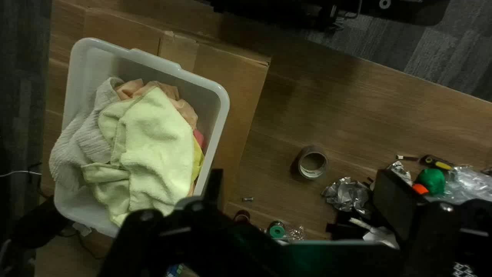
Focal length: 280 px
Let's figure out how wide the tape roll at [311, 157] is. 87 millimetres
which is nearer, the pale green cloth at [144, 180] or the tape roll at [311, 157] the pale green cloth
